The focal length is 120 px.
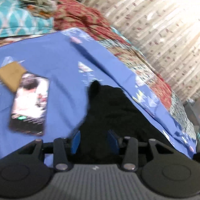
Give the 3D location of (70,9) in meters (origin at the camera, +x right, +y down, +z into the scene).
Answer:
(-0.201, -0.653, 0.610)

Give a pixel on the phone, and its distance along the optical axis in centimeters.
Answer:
(29,103), 20.7 centimeters

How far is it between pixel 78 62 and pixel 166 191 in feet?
1.672

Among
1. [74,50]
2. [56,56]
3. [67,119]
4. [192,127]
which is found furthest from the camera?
[192,127]

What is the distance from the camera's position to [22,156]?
2.23 inches

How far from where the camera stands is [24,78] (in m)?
0.231

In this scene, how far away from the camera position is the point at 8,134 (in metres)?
0.149

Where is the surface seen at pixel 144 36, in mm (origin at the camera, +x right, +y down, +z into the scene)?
(526, -755, 1137)

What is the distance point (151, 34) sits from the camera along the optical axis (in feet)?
3.595

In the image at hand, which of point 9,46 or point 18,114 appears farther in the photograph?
point 9,46

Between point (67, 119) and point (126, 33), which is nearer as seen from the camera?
point (67, 119)

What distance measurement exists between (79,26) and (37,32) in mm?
348

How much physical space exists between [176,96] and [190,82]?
1.540ft

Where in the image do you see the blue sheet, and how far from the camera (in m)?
(55, 61), 0.375 m

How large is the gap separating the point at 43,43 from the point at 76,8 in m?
0.531

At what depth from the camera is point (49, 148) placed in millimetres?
83

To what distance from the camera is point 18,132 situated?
0.163 m

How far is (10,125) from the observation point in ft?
0.514

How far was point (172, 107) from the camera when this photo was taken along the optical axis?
820 mm
